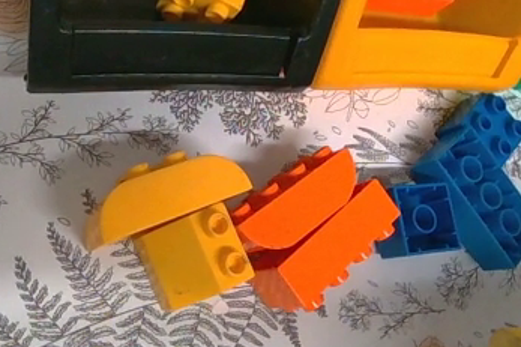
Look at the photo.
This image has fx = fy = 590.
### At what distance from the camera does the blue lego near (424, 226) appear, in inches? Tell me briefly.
Approximately 10.6 in.

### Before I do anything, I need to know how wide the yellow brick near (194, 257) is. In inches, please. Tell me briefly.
Just about 1.5 in.

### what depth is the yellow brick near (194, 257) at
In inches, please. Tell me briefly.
8.7 in or so.

